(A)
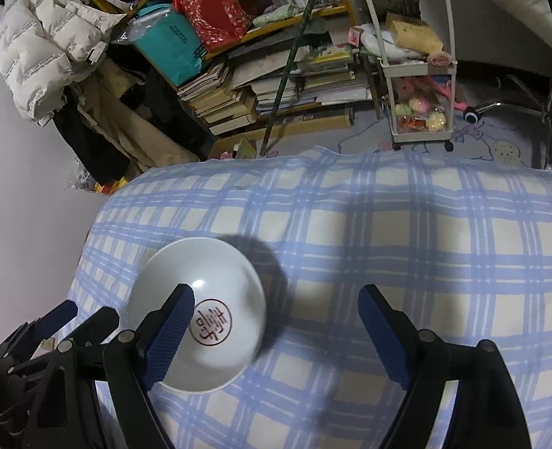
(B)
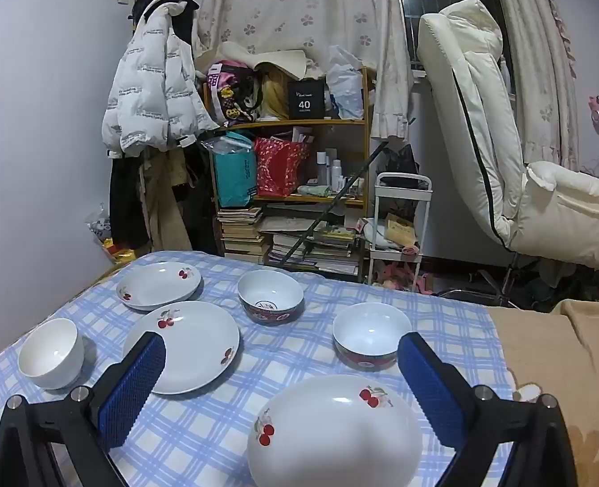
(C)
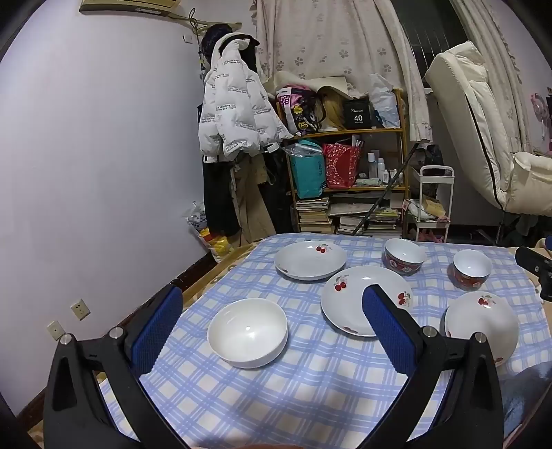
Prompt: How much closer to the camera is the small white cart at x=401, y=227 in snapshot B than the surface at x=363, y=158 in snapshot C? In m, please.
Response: 0.206

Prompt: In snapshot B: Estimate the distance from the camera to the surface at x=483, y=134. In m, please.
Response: 0.558

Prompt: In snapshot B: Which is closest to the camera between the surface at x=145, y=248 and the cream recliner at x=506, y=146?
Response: cream recliner at x=506, y=146

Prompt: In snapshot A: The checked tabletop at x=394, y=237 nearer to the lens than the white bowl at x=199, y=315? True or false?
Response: True.

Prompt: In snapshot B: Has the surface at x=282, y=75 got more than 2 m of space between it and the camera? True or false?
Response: False.

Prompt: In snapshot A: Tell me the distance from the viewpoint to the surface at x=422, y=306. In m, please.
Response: 0.126

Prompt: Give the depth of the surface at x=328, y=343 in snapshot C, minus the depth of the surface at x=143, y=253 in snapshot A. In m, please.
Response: 0.052

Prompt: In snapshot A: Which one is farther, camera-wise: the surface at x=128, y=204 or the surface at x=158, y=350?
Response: surface at x=128, y=204

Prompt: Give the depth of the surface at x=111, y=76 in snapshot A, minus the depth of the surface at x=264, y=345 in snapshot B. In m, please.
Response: 0.239

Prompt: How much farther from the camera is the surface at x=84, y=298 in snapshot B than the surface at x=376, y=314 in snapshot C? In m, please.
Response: 0.414

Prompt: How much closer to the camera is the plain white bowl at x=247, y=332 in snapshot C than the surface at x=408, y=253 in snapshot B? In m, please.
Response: 0.511

